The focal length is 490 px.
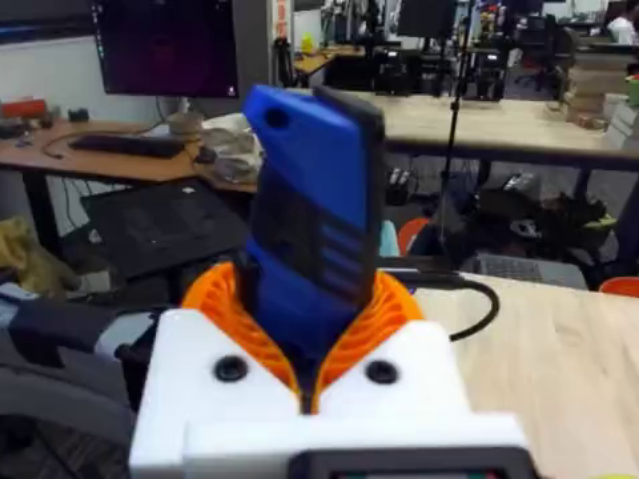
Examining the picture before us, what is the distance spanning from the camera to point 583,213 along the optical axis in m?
2.369

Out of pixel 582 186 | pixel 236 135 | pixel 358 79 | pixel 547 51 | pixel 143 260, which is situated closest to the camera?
pixel 143 260

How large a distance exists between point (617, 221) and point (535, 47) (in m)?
3.484

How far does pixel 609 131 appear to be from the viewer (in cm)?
189.0

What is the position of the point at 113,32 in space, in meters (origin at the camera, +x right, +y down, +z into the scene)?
(-0.699, -0.705, 1.612)

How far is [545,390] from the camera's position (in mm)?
625

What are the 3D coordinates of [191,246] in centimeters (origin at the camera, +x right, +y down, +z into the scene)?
(-23.3, 1.3, 87.1)

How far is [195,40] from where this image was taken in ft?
5.191

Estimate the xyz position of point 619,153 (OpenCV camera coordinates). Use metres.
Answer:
(1.054, -0.303, 1.764)

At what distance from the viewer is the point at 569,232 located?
2335 millimetres

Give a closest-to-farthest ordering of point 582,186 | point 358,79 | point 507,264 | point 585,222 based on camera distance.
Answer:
point 507,264 → point 585,222 → point 582,186 → point 358,79

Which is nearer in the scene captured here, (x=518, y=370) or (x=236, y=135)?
(x=518, y=370)

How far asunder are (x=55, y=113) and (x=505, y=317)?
2.052 meters

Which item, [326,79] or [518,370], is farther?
[326,79]

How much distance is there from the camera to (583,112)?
208.9 centimetres

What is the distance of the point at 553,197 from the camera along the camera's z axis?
2463mm

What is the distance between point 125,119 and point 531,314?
235.4 centimetres

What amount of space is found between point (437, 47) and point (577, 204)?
2.121 m

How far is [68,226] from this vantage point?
2343 mm

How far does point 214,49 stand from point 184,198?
75.7 centimetres

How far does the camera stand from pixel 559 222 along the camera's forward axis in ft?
7.672

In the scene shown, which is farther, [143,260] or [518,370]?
[143,260]

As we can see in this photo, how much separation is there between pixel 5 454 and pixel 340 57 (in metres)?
2.944
